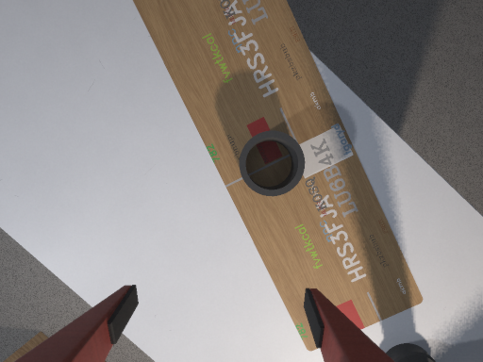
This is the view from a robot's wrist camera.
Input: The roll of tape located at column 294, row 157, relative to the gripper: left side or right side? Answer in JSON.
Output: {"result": "right"}
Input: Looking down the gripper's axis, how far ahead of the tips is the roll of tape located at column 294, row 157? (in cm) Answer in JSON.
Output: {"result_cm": 24.8}
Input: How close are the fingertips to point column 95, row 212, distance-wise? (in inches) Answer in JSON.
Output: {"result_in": 14.4}
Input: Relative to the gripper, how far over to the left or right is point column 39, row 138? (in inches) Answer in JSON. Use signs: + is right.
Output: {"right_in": -13.2}
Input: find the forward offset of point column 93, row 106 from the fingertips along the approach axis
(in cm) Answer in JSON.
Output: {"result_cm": 29.8}
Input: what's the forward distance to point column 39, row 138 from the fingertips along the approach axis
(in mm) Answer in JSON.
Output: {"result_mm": 288}
